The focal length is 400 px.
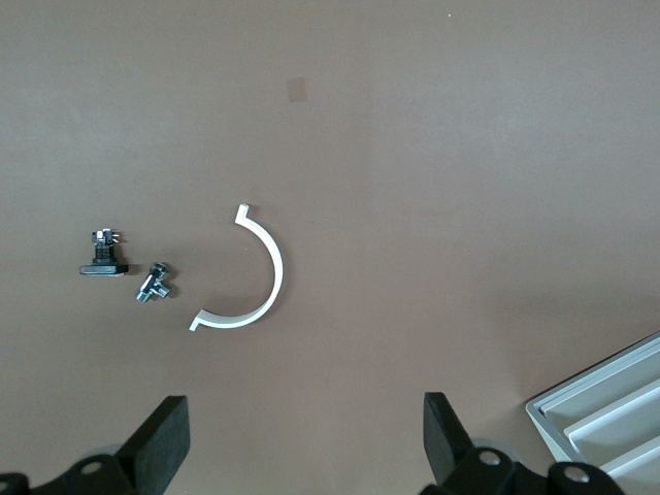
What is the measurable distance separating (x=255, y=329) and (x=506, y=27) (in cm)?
53.4

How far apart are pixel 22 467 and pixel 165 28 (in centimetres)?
70.5

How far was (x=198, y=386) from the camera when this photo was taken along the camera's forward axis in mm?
609

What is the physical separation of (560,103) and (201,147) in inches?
19.12

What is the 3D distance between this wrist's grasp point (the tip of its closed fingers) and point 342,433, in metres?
0.51

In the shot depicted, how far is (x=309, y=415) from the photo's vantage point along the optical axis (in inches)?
24.28

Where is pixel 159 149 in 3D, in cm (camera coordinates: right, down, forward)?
(-23.7, -14.1, 54.3)

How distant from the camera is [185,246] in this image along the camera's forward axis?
0.57 metres

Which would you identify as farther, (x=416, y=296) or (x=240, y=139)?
(x=416, y=296)

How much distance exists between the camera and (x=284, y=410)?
2.020ft

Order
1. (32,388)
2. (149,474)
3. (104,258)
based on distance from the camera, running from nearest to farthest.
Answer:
1. (149,474)
2. (104,258)
3. (32,388)

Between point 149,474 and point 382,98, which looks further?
point 382,98

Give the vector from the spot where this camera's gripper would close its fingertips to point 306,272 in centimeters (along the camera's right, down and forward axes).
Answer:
(-2.7, -3.2, 41.0)

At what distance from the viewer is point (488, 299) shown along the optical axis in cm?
58.0

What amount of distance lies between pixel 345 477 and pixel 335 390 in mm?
156

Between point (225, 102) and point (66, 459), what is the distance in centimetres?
61.1

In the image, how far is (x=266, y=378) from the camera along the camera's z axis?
0.61 metres

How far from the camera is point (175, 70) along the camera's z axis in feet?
1.72

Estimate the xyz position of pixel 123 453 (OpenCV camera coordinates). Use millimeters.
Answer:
(-61, 59, 115)

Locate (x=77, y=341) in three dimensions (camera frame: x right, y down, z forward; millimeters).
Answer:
(-384, 135, 596)

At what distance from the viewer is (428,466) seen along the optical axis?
63.2cm

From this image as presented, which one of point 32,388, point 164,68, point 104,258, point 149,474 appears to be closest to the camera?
point 149,474

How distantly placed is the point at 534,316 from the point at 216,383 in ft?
1.60

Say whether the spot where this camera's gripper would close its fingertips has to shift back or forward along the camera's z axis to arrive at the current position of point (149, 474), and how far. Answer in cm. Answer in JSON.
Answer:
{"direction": "back", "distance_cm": 4.5}

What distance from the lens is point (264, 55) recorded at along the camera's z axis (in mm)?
520

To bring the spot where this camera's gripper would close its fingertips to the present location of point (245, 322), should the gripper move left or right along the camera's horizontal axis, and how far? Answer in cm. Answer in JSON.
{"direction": "left", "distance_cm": 11.5}

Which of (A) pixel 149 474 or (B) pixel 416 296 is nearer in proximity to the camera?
(A) pixel 149 474
